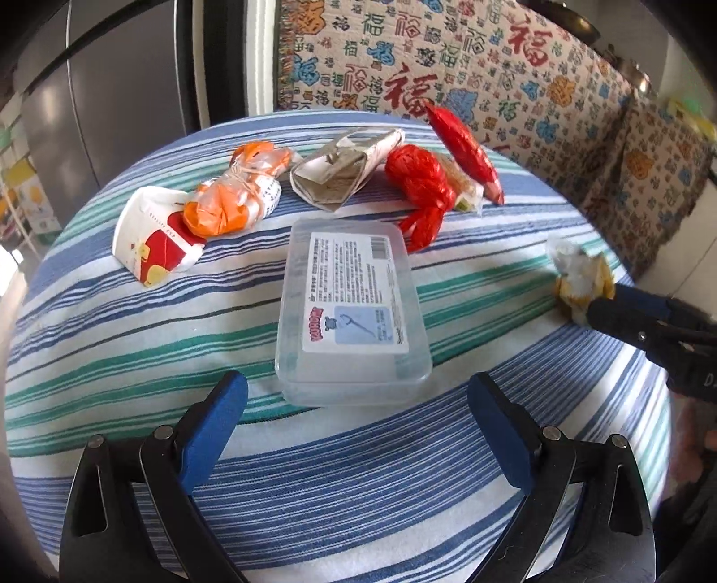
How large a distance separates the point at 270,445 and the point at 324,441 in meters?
0.023

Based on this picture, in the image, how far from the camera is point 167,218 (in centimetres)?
13.8

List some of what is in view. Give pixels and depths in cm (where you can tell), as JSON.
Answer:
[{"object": "striped tablecloth", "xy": [112, 341]}, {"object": "crumpled yellow-and-white wrapper", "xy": [577, 278], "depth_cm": 13.4}]

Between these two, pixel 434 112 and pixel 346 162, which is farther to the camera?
pixel 434 112

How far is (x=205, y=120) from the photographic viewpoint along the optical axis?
464 mm

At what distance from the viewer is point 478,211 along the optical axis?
0.712ft

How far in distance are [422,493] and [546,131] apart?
32.48 inches

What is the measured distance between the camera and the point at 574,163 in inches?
22.11

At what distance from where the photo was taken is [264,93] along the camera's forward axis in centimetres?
44.8

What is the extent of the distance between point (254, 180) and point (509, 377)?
19.9 centimetres

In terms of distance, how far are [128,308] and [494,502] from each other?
0.227 meters

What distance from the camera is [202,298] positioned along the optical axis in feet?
0.459

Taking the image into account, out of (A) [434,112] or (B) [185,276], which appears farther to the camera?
(A) [434,112]

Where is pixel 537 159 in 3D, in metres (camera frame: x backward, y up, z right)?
(-0.583, 0.384, 0.512)

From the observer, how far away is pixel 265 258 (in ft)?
0.534

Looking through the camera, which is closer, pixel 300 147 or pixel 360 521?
pixel 360 521

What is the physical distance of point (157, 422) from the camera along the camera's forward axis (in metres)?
0.096

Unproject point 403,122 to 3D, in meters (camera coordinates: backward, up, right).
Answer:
(-0.372, 0.276, 0.076)
